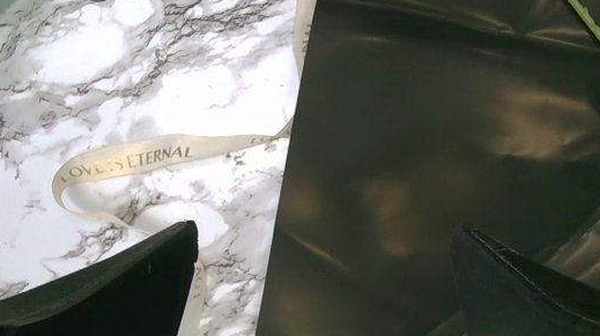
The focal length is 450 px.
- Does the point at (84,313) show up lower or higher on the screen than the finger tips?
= lower
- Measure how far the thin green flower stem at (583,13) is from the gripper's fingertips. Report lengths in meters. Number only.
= 0.266
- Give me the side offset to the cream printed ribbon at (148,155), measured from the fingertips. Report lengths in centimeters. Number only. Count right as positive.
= -14.2
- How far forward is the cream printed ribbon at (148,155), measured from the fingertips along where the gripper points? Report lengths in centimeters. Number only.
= 15.5
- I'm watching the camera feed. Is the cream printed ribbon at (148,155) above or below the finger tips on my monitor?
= above
